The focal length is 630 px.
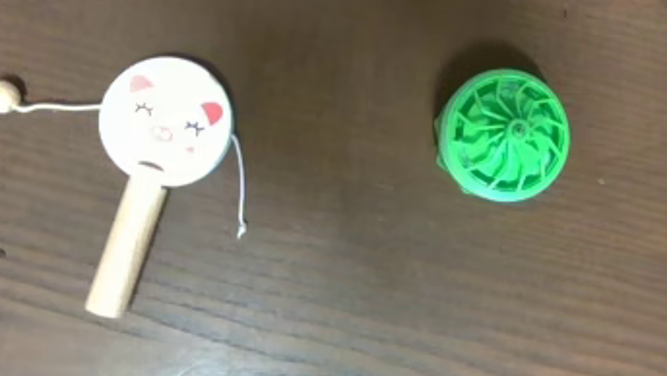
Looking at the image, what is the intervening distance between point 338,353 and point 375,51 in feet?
0.416

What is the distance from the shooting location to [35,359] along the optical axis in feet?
0.836

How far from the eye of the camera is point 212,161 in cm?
24.9

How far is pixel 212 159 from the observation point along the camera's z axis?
249mm

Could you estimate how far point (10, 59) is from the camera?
0.257 metres

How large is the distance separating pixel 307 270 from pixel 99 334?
0.281ft

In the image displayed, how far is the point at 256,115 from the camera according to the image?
261 millimetres

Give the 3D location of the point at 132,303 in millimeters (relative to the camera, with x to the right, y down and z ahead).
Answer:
(-80, 46, 257)

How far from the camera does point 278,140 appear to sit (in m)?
0.261

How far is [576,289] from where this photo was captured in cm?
26.7

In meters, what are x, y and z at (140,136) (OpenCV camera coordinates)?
(-0.073, -0.020, 0.248)

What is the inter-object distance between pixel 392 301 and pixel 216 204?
0.083 metres

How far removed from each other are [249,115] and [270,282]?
69mm

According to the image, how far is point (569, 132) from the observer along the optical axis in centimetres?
24.2
